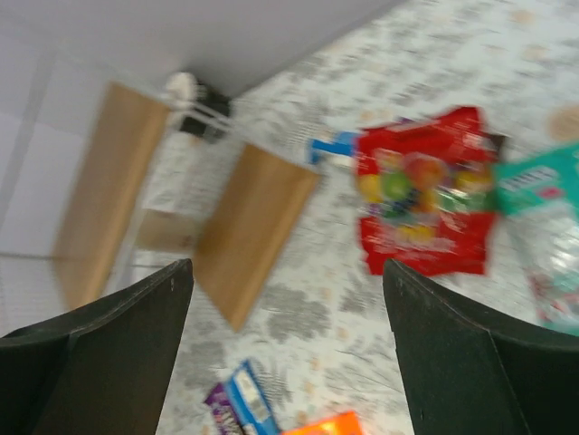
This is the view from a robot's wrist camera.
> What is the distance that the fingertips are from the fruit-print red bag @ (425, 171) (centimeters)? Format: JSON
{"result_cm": 26.3}
